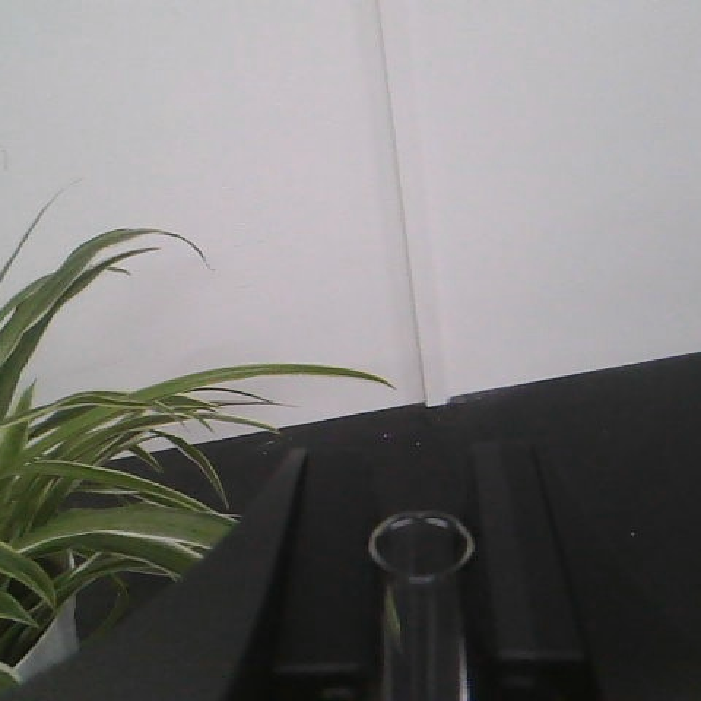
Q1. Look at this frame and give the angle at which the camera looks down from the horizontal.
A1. 24°

